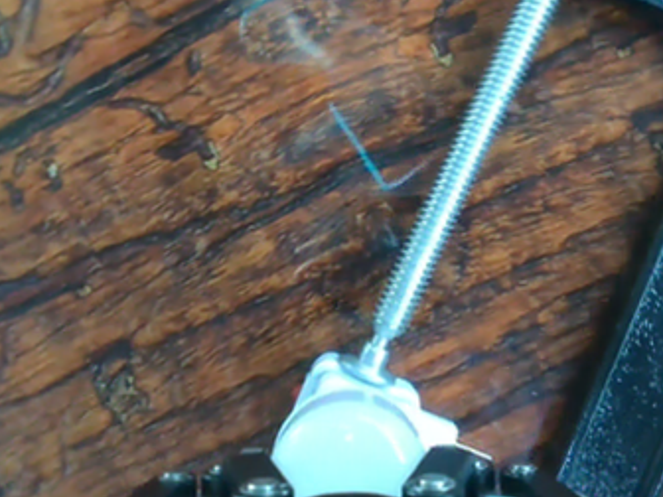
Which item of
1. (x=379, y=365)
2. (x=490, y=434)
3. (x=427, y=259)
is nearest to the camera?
(x=379, y=365)

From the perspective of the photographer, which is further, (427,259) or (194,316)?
(194,316)

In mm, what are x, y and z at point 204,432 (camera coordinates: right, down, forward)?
(-52, 75, 371)

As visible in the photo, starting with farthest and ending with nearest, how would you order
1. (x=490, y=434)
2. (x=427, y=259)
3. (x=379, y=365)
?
(x=490, y=434), (x=427, y=259), (x=379, y=365)

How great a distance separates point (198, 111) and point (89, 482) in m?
0.16

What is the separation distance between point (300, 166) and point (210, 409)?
106mm

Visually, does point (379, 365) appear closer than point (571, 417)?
Yes

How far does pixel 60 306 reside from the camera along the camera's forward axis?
37.0 centimetres

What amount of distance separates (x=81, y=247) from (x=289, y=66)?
0.369 feet

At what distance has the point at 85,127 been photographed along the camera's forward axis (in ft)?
1.20

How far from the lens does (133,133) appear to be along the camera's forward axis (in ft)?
1.20

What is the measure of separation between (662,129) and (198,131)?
0.19 m

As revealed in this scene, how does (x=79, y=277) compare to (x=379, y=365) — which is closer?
(x=379, y=365)

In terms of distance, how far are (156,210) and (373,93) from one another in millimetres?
101

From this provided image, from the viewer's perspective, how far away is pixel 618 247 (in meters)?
0.36

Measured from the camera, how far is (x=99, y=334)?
0.37 m

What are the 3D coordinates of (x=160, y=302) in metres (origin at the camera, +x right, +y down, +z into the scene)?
(-0.070, 0.022, 0.369)

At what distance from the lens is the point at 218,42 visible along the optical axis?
362mm

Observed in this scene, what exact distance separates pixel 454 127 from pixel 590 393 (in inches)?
4.77

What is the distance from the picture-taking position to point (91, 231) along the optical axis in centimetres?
36.8

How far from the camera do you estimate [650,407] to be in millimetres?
355

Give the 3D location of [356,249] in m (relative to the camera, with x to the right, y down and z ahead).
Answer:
(0.010, 0.000, 0.365)

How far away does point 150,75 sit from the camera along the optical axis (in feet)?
1.19
